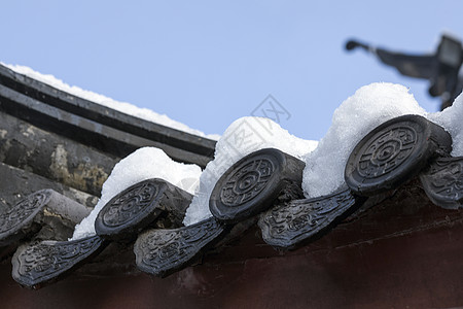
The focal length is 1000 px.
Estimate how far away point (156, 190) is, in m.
1.561
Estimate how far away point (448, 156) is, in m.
1.328
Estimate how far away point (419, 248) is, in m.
1.410
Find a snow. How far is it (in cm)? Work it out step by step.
Position in the image: (239, 148)
Endpoints: (183, 220), (280, 127)
Span in the image = √((280 − 183)² + (220 − 127)²) = 134 px
Actual span ≈ 21.0 cm
Distance = focal length × actual span / span in the image = 1000 × 21.0 / 134 = 156.7 cm
